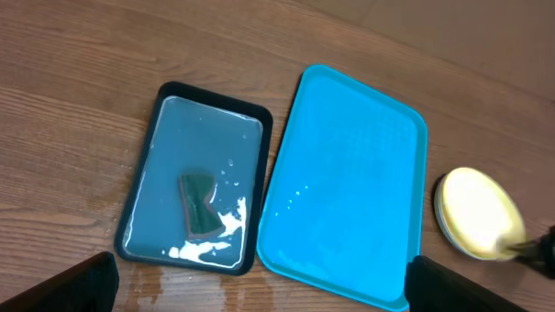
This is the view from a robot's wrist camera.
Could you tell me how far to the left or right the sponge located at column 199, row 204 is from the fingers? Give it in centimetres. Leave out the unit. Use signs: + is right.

-9.5

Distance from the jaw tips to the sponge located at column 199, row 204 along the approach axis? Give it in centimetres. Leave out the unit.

30.7

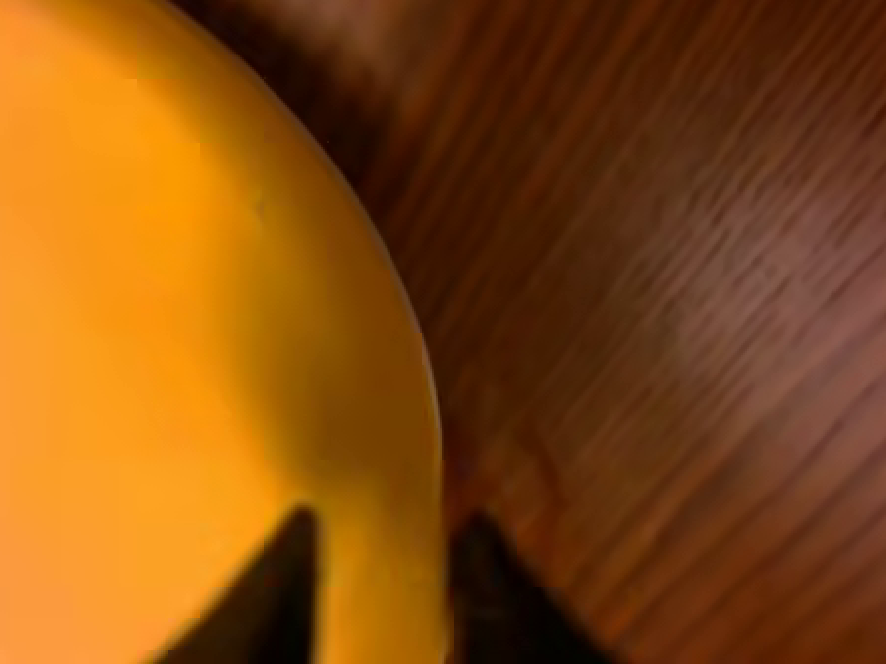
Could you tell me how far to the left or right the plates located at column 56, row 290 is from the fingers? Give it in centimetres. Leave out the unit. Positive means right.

-6.2

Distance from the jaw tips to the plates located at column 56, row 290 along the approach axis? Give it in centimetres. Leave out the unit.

3.9

